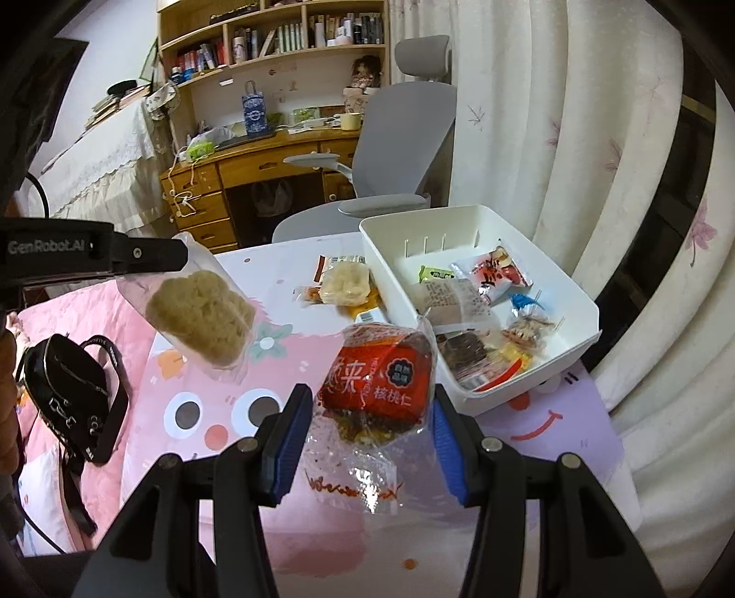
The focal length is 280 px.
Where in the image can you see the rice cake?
[203, 319]

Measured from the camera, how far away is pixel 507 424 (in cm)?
27.8

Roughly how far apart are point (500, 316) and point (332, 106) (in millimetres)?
1609

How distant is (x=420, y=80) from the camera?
716 millimetres

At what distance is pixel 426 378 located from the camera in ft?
0.353

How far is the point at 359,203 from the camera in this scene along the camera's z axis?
0.606 m

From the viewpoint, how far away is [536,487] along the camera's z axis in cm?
5.8

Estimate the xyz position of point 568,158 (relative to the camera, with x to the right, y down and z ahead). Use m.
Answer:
(0.277, -0.218, 0.267)

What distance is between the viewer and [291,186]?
1.531m

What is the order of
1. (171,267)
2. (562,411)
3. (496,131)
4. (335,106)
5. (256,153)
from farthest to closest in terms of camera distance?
(335,106), (256,153), (496,131), (562,411), (171,267)

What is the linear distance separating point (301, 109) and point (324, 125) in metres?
0.296

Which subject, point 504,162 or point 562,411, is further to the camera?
point 504,162

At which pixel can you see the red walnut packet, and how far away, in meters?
(379, 383), 0.103 meters

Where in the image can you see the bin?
(528,374)

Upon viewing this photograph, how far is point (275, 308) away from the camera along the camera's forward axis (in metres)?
0.419

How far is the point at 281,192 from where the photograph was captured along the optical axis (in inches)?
58.97

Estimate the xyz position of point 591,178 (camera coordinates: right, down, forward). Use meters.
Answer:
(0.307, -0.190, 0.259)

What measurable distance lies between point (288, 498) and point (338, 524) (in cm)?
5.7

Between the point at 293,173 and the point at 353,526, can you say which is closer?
the point at 353,526

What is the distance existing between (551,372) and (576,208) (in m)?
0.239
